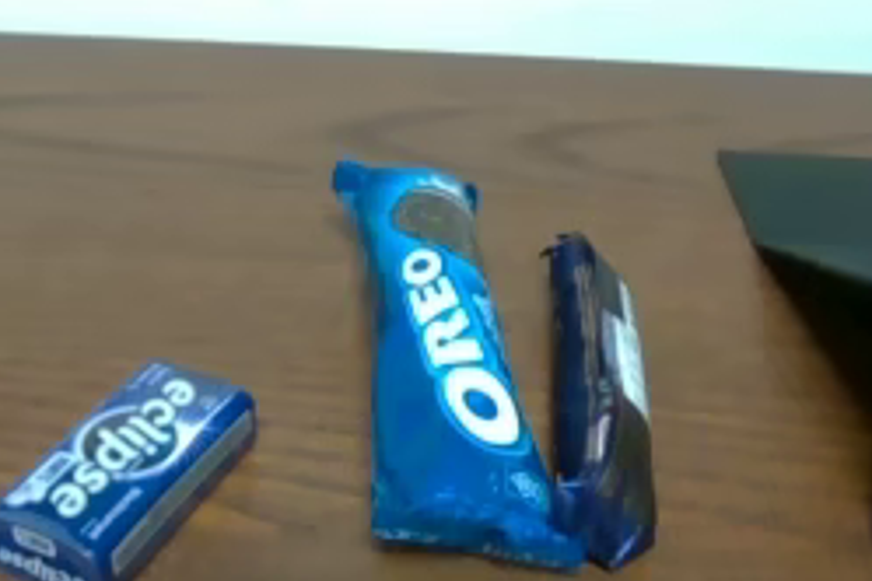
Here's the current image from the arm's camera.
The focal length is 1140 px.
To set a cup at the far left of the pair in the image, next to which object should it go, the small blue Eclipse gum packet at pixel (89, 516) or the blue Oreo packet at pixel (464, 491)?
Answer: the small blue Eclipse gum packet
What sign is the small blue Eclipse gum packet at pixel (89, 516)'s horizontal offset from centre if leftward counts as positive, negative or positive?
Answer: positive
